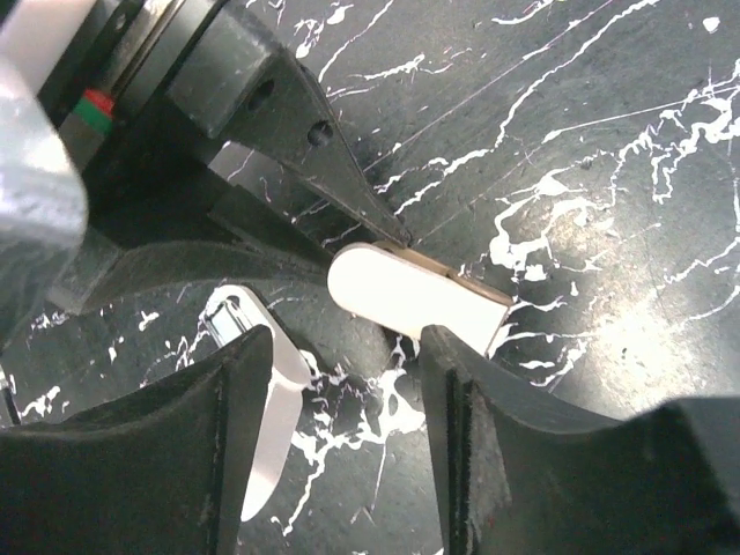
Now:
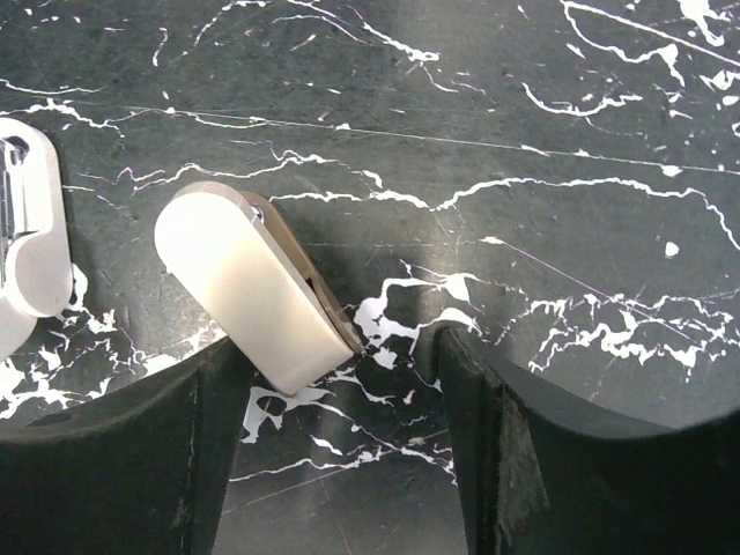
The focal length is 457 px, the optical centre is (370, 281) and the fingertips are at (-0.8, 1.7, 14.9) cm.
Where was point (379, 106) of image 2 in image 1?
[410, 115]
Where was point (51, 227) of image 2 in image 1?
[275, 333]
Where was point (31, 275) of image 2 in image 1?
[282, 364]
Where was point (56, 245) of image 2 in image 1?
[283, 342]
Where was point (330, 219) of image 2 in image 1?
[429, 208]
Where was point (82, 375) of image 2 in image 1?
[347, 416]
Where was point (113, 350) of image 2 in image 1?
[354, 389]
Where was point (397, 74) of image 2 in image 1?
[406, 88]
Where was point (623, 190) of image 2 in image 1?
[629, 18]
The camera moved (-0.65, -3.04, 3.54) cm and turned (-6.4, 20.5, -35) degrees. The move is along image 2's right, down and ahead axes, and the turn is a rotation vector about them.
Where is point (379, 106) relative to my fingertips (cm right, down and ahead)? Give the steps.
Match in image 1: (410, 115)
Lens distortion: small
Corrected for the turn = (410, 115) rotated by (6.4, -20.5, 35) degrees = (361, 65)
Disparity in y = 65 - 106 = -41 px
Pixels from centre = 65 - 281 = -216 px
Depth = (focal length * move down - pixels from centre * move ahead) / disparity = (457 * (-3.04) - (-216) * 3.54) / (-41) = (-1389.28 - (-764.64)) / (-41) = -624.64 / (-41) = 15.2 cm
Right of the camera = (x - centre x) * depth / focal length = (379 - 370) * 15.2 / 457 = 0.3 cm
Down from the camera = (y - centre y) * depth / focal length = (106 - 281) * 15.2 / 457 = -5.8 cm
Offset = (right, down, depth) - fingertips = (0.3, -5.8, 15.2) - (-0.8, 1.7, 14.9) = (1.1, -7.5, 0.3) cm
Between the fingers? no
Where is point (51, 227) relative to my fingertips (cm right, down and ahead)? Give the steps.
Match in image 1: (275, 333)
Lens distortion: small
Corrected for the turn = (275, 333) rotated by (6.4, -20.5, 35) degrees = (93, 160)
Disparity in y = 160 - 227 = -67 px
Pixels from centre = 160 - 281 = -121 px
Depth = (focal length * move down - pixels from centre * move ahead) / disparity = (457 * (-3.04) - (-121) * 3.54) / (-67) = (-1389.28 - (-428.34)) / (-67) = -960.94 / (-67) = 14.3 cm
Right of the camera = (x - centre x) * depth / focal length = (51 - 370) * 14.3 / 457 = -10.0 cm
Down from the camera = (y - centre y) * depth / focal length = (227 - 281) * 14.3 / 457 = -1.7 cm
Offset = (right, down, depth) - fingertips = (-10.0, -1.7, 14.3) - (-0.8, 1.7, 14.9) = (-9.2, -3.4, -0.6) cm
Between the fingers? no
